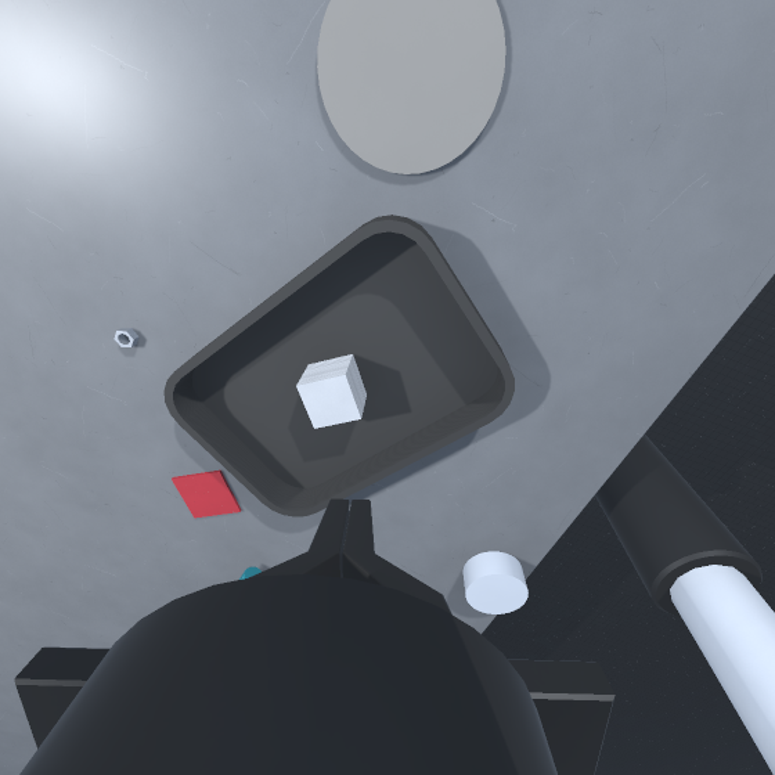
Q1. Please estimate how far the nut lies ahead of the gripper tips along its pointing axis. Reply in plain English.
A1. Measured along the approach axis, the fingertips are short of the nut by 0.203 meters.

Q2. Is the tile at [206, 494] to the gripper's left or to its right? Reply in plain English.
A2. Horizontally, the tile at [206, 494] is offset from the gripper to the left.

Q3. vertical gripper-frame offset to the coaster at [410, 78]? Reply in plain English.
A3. In tool coordinates, the vertical delta from the gripper's pointing axis to the coaster at [410, 78] is 0.163 meters up.

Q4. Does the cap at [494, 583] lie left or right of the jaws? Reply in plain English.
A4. The side of the gripper that the cap at [494, 583] is on is the right.

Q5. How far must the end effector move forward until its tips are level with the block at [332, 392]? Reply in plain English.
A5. In the pointing direction, the distance still to close between the jaws and the block at [332, 392] is 0.163 meters.

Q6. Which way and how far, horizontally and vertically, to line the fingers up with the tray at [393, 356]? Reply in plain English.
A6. Along its own axes, the gripper should go toward the tray by 0.012 meters right and 0.003 meters up.

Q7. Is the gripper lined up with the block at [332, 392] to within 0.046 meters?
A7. yes

